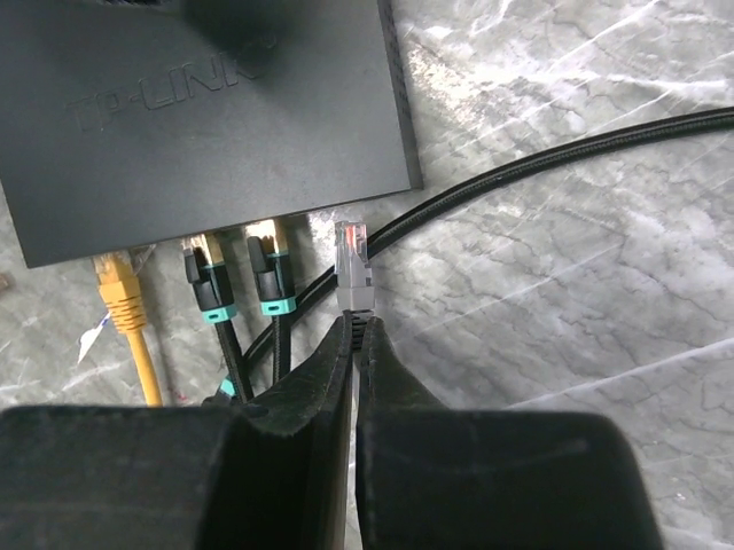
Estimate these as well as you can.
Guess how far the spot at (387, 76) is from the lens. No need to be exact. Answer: 0.13 m from the camera.
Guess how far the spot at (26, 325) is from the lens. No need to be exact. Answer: 0.22 m from the camera.
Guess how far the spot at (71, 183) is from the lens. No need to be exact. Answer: 0.17 m from the camera.
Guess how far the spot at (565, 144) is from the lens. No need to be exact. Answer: 0.14 m from the camera.
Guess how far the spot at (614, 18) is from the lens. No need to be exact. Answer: 0.14 m from the camera.
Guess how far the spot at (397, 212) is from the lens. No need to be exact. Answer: 0.16 m from the camera.
